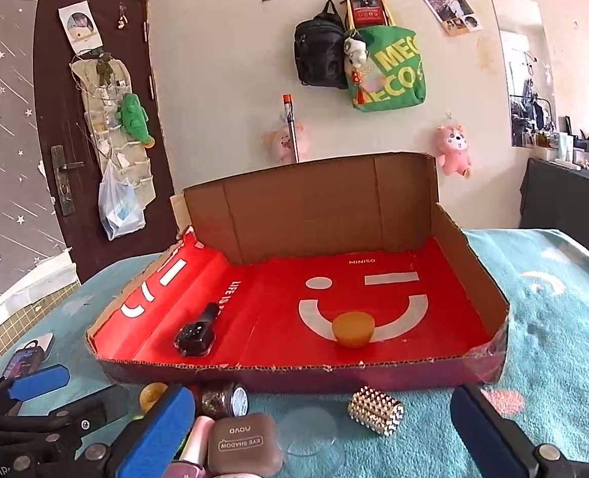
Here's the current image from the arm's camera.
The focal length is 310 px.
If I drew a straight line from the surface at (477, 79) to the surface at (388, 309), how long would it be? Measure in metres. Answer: approximately 1.416 meters
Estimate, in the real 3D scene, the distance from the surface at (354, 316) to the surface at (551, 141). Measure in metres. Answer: approximately 1.552 meters
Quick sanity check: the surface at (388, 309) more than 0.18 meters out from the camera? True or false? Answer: true
